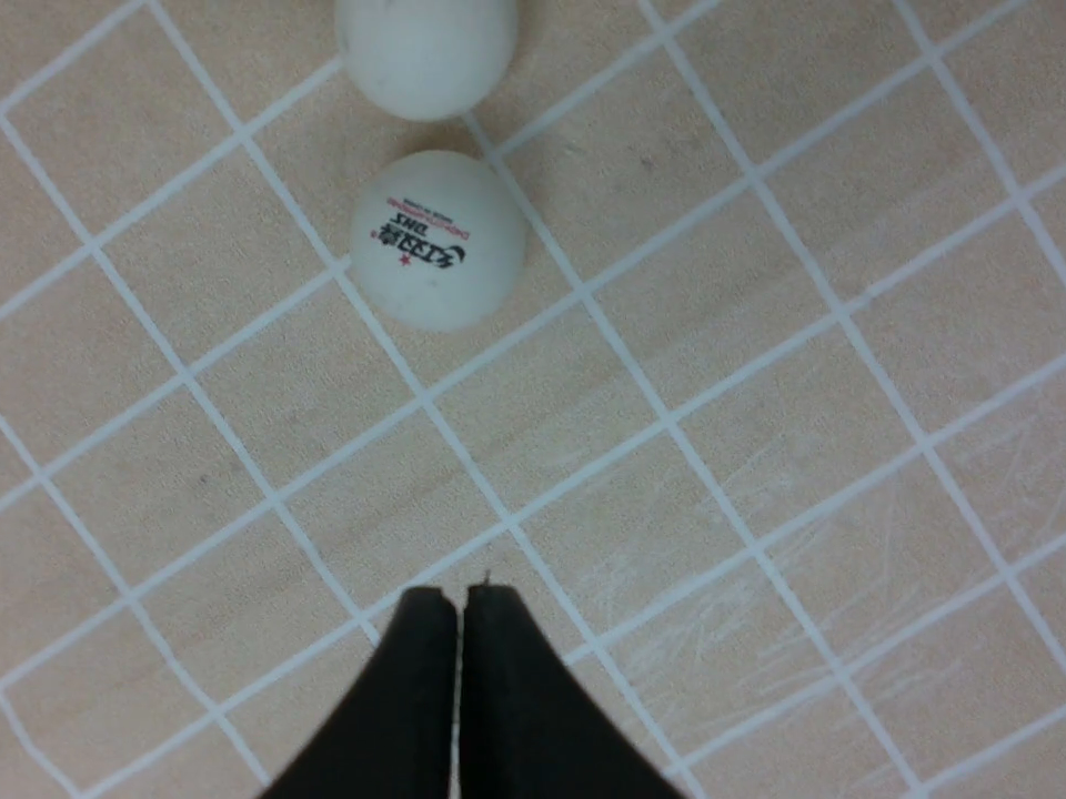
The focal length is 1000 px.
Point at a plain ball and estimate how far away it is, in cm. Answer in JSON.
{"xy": [426, 51], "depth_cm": 20.2}
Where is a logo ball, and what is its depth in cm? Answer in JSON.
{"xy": [435, 242], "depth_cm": 20.6}
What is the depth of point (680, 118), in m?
0.236
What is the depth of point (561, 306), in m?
0.245
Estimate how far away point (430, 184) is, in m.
0.207
